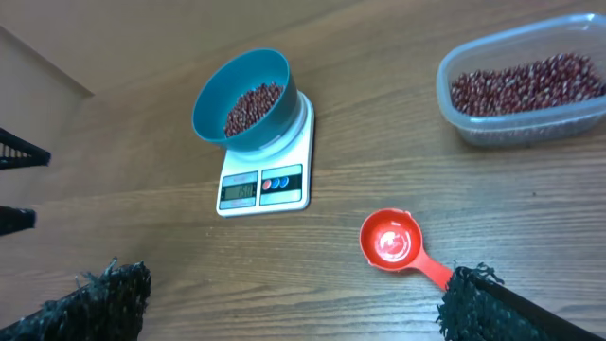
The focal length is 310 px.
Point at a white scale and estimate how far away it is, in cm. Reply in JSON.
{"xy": [266, 174], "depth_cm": 45.3}
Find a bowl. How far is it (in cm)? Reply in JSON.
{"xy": [259, 66], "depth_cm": 49.0}
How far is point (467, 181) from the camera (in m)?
0.345
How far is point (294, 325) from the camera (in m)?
0.352
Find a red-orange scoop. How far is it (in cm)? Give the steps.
Pixel: (390, 232)
Endpoints: (400, 270), (416, 221)
Span in the image = sqrt((416 - 400)^2 + (270 - 221)^2) = 52 px
Actual span ≈ 5.3 cm
Distance = focal length * actual span / span in the image = 310 * 5.3 / 52 = 31.6 cm
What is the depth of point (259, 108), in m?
0.476
